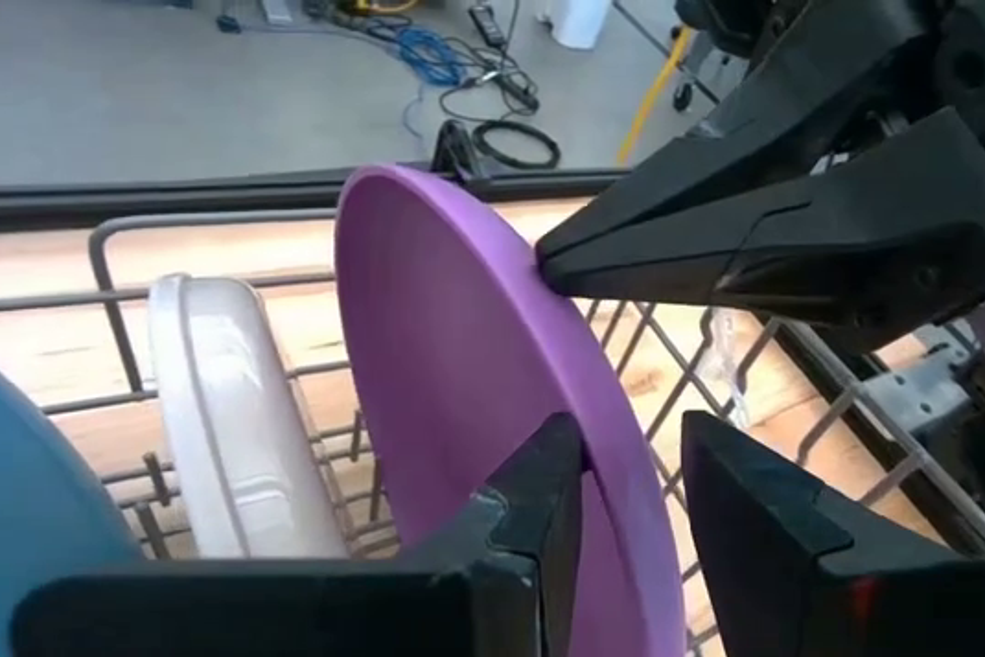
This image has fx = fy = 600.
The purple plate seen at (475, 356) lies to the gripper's left.
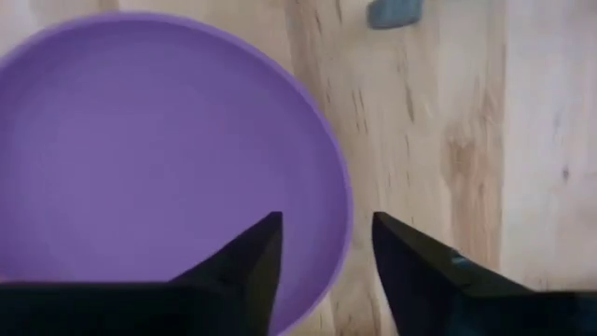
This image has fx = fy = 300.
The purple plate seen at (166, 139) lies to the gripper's left.
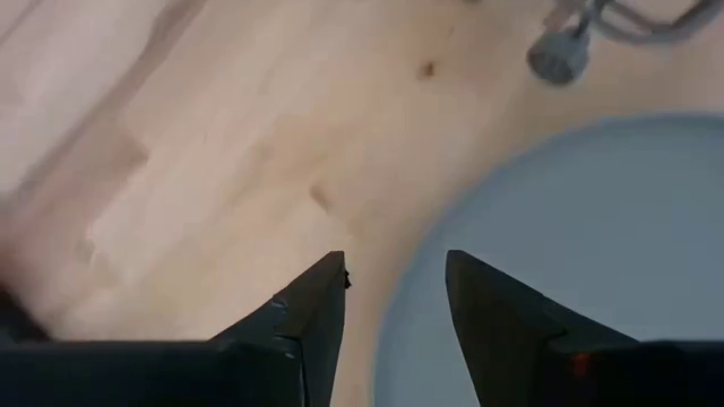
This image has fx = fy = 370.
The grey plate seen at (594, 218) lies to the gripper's right.
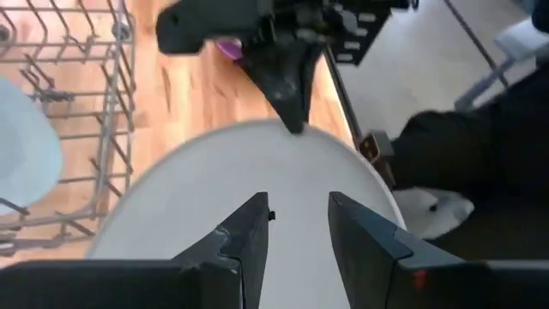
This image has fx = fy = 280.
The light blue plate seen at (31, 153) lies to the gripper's left.
